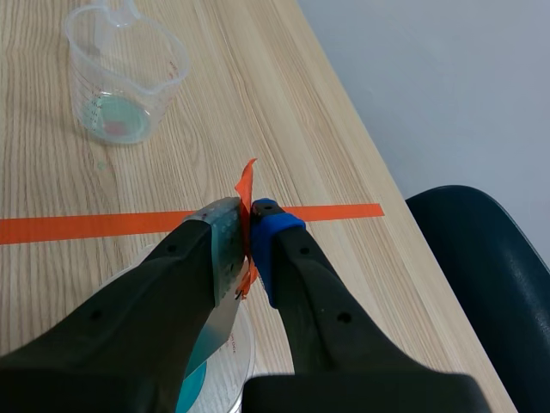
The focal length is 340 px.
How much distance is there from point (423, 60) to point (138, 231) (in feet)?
2.69

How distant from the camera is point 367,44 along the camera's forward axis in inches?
32.78

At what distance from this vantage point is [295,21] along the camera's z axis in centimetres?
64.1

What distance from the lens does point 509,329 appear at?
427 millimetres

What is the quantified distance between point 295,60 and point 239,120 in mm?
216

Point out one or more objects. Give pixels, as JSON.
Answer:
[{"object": "beaker", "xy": [224, 353]}]

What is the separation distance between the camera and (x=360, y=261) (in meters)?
0.39

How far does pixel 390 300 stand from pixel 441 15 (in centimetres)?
69.6

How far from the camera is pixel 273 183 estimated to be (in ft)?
1.26

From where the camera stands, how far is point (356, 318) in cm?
6.7

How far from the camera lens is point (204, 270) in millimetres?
100

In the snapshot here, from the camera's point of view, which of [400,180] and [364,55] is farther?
[400,180]

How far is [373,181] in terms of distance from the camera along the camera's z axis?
0.49m

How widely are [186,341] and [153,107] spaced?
0.23 metres

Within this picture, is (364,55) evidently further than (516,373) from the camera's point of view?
Yes

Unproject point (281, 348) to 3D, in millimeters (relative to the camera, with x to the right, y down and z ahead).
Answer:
(1, 121, 283)

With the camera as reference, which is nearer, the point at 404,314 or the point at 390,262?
the point at 404,314

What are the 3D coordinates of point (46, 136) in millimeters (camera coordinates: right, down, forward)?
(-194, -57, 277)
